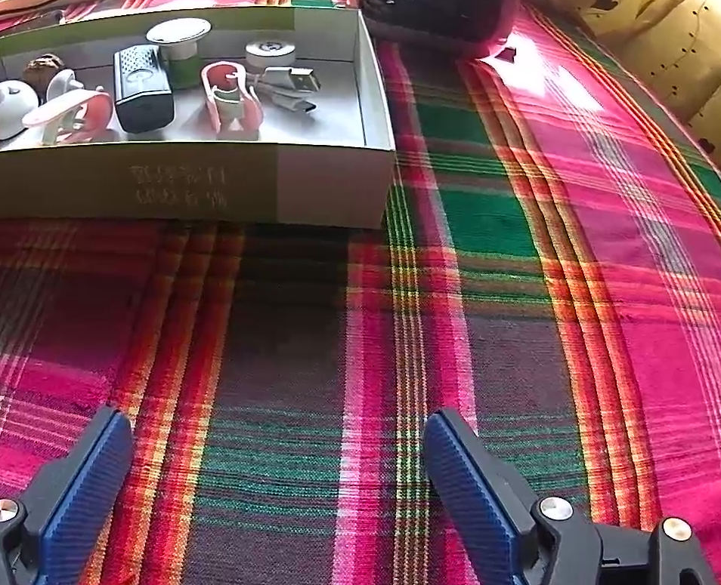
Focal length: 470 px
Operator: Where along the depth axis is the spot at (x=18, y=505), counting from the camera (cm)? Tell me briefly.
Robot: It's roughly 5.8 centimeters from the lens.
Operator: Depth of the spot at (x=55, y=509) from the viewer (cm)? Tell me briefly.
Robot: 6.1 centimeters or so.
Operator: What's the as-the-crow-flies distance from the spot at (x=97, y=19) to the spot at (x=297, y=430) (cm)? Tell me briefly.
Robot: I'd say 25.7 centimeters.
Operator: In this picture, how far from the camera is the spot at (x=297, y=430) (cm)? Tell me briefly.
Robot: Somewhere near 12.0 centimeters.
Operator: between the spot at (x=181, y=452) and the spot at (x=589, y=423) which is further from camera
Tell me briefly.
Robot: the spot at (x=589, y=423)
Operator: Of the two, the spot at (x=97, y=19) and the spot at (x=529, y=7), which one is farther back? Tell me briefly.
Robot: The farther one is the spot at (x=529, y=7).
